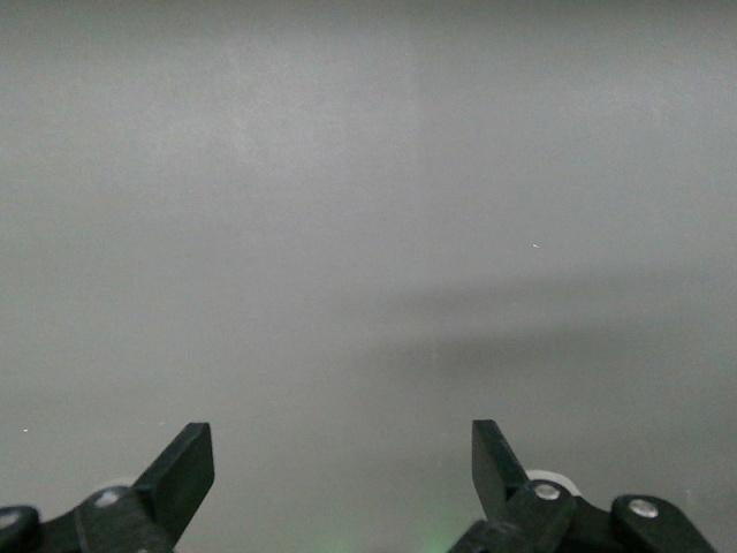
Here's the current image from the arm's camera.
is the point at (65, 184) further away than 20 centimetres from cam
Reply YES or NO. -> YES
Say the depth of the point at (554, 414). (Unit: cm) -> 60.8 centimetres or so.
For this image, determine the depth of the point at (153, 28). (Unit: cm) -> About 50.4 centimetres.
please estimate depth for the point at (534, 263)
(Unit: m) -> The depth is 0.564 metres.
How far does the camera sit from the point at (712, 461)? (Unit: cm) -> 62.6 centimetres, roughly.
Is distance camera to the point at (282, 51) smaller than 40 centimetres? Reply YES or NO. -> NO
